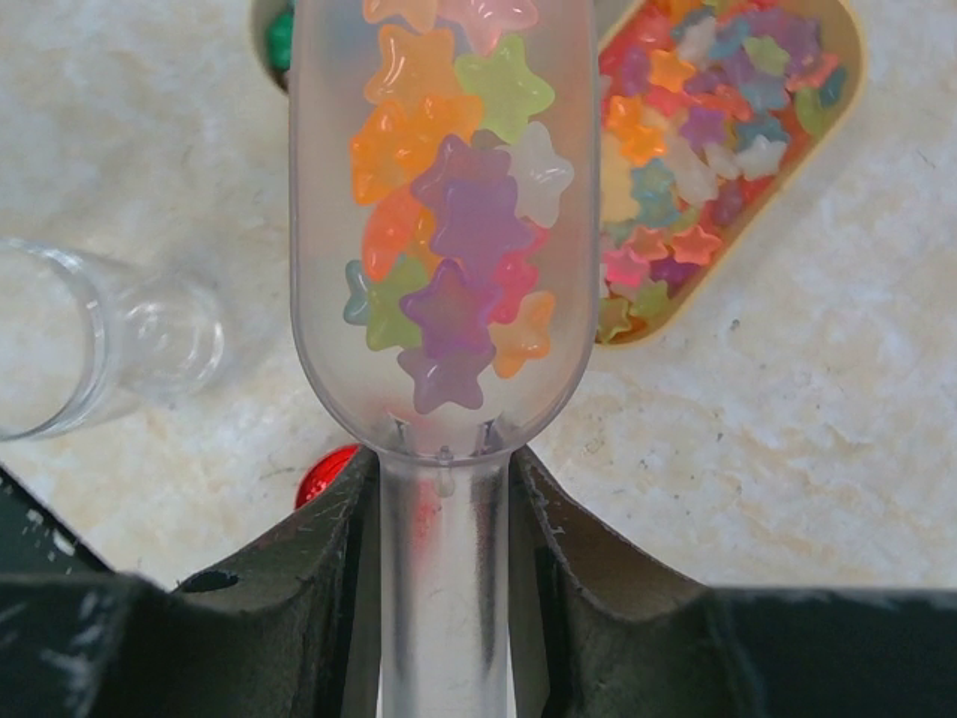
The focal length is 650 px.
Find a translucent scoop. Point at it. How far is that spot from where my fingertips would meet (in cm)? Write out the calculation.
Where the fingertips would meet: at (449, 453), depth: about 14.9 cm
Translucent scoop: at (446, 96), depth: about 10.9 cm
Forward = object depth - fingertip depth = 10.9 - 14.9 = -4.0 cm
Right of the fingertips: about 0.0 cm
Down from the fingertips: about -6.6 cm
Distance = sqrt(forward^2 + right^2 + down^2) = sqrt((-4.0)^2 + 0.0^2 + (-6.6)^2) = 7.7 cm
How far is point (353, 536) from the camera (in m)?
0.090
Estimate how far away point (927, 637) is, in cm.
3.2
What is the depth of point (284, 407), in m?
0.314
